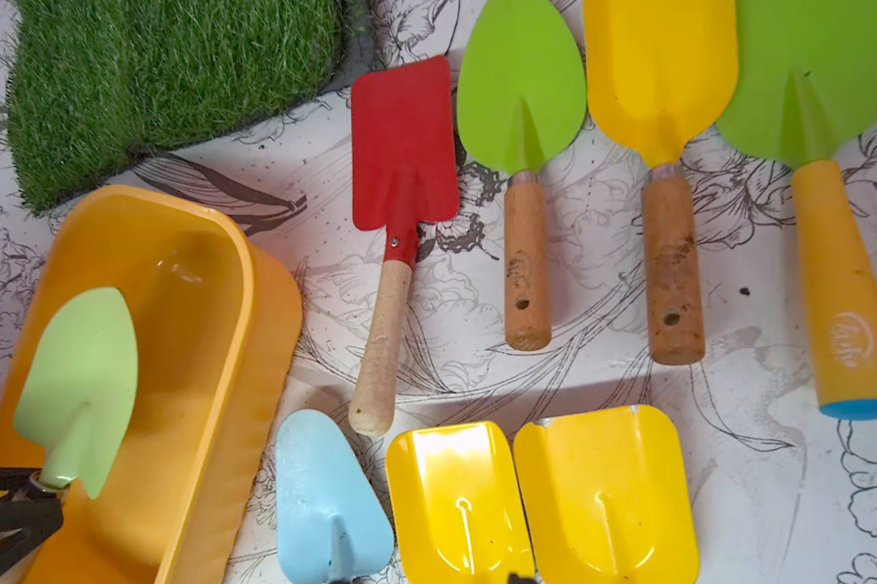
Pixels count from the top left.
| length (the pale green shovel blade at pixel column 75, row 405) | 95 millimeters |
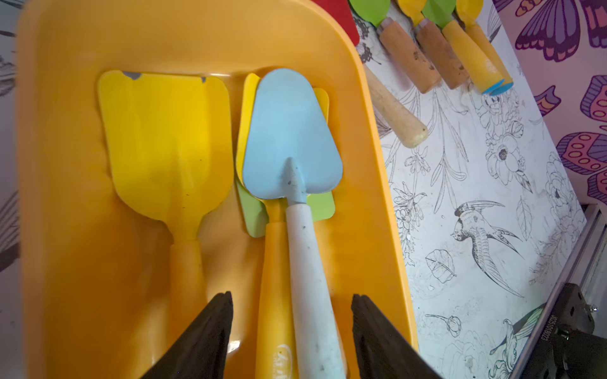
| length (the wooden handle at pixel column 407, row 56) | 88 millimeters |
